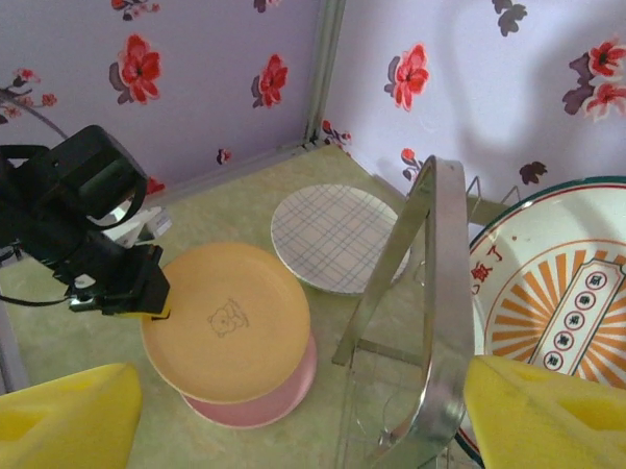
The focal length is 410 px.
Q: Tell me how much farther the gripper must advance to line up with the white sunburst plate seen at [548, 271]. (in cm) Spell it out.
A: fifteen centimetres
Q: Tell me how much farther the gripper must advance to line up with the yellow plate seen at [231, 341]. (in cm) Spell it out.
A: thirty-one centimetres
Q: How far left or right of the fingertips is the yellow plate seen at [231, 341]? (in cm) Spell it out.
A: left by eight centimetres
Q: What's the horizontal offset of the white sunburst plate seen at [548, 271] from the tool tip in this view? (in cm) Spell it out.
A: right by sixteen centimetres
